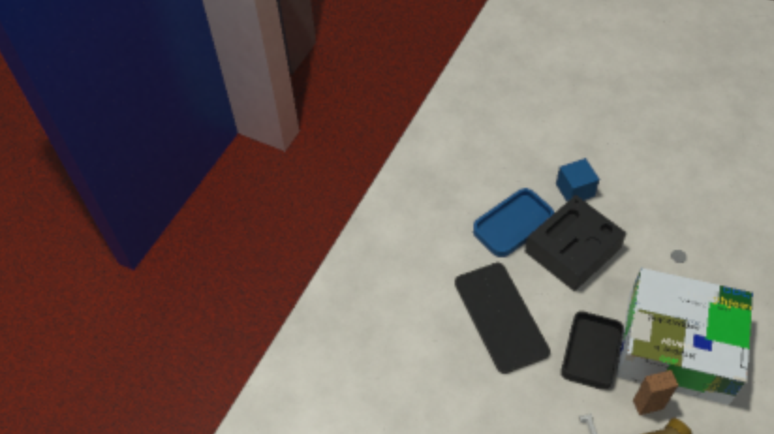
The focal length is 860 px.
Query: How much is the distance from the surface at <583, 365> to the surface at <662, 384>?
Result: about 11.7 cm
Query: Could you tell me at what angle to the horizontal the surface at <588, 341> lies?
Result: about 0 degrees
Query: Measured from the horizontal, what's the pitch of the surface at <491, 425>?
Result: about 0 degrees
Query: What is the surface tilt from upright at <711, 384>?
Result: about 1 degree
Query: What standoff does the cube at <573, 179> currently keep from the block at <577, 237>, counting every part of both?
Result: about 1.0 cm
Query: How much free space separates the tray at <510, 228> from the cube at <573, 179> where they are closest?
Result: about 3.0 cm
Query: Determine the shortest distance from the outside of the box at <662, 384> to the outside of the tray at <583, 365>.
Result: about 3.1 cm
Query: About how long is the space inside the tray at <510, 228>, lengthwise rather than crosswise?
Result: about 10.1 cm
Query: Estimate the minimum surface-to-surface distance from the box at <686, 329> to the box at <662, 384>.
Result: about 0.9 cm
